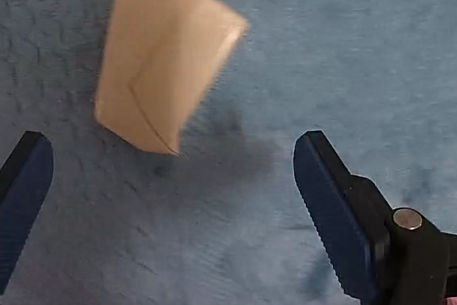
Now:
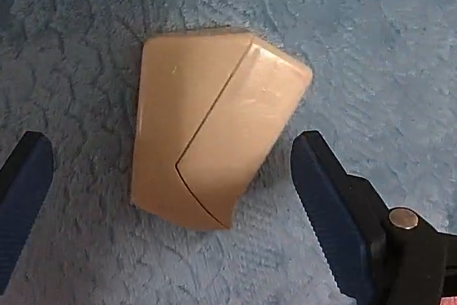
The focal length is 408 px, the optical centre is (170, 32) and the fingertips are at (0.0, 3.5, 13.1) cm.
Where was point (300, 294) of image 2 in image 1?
[252, 259]
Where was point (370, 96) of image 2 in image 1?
[314, 65]
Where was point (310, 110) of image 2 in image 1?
[256, 70]
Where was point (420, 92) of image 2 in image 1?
[367, 69]
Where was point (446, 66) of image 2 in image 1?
[393, 48]
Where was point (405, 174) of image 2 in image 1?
[350, 147]
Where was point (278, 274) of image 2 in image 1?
[229, 230]
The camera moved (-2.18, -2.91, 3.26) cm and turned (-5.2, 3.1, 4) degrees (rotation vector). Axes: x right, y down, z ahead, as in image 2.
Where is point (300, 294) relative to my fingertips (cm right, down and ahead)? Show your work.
Same point in image 1: (252, 259)
Lens distortion: too large to triangulate
Depth ≈ 14.8 cm
Right of the camera ≈ 5.8 cm
Down from the camera ≈ 11.7 cm
Offset = (right, down, depth) − fingertips = (5.8, 11.7, 14.8) − (0.0, 3.5, 13.1) = (5.8, 8.2, 1.7) cm
Between the fingers? no
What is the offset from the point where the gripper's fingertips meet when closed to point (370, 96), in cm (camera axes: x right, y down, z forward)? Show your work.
Same point in image 1: (314, 65)
Lens distortion: too large to triangulate
Depth ≈ 13.9 cm
Right of the camera ≈ 7.5 cm
Down from the camera ≈ 2.4 cm
Offset = (right, down, depth) − fingertips = (7.5, 2.4, 13.9) − (0.0, 3.5, 13.1) = (7.5, -1.1, 0.8) cm
Between the fingers? no
